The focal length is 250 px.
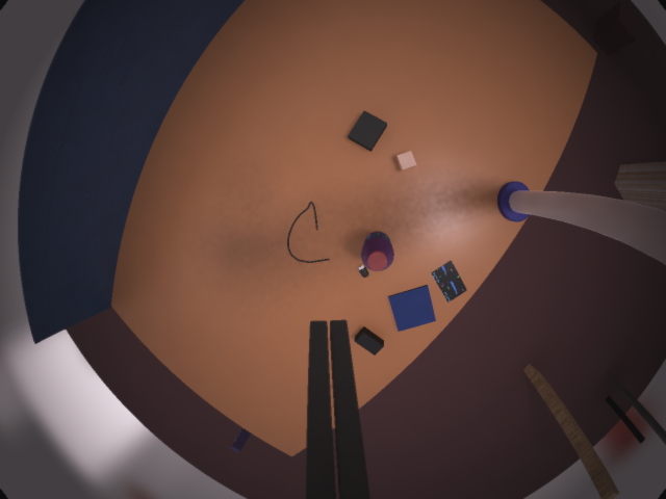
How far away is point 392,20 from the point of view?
427mm

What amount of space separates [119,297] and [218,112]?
0.805 meters

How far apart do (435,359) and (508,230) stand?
131.9cm

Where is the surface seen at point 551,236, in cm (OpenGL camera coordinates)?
(140.2, 8.4, -121.8)

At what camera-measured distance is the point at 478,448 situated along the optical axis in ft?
5.269

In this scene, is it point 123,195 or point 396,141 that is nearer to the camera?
point 396,141

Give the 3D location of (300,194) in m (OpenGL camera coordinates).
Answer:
(-0.072, 0.121, -0.551)

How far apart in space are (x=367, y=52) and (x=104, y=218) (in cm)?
87.8

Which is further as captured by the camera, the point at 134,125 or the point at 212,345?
the point at 212,345

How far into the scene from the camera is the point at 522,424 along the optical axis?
148.6 centimetres

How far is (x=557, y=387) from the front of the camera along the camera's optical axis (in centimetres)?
136.9

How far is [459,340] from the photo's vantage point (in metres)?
1.453

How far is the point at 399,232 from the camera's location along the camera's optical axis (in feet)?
1.735

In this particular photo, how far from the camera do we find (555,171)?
1.134 meters

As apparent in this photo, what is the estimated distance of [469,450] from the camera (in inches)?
63.92

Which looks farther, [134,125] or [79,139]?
[134,125]

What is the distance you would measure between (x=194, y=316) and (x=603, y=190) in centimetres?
247.8
